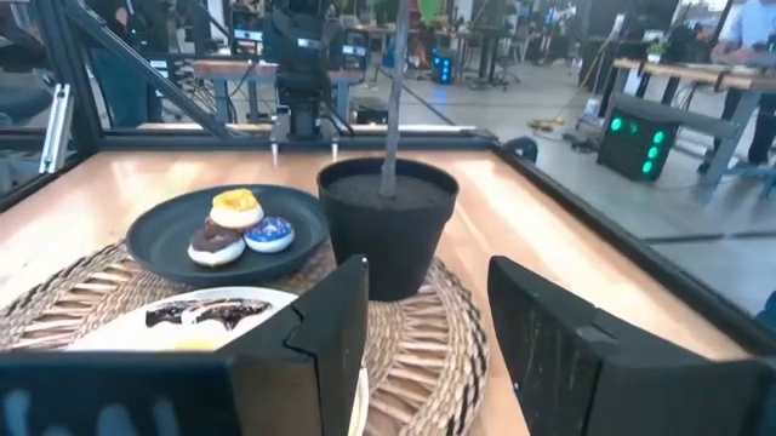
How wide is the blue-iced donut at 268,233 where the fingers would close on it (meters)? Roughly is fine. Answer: 0.05
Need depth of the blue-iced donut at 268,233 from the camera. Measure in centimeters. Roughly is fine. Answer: 39
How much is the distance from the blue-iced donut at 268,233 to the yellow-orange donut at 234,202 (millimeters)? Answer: 45
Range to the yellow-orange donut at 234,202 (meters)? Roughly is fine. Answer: 0.39
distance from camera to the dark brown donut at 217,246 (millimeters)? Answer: 365
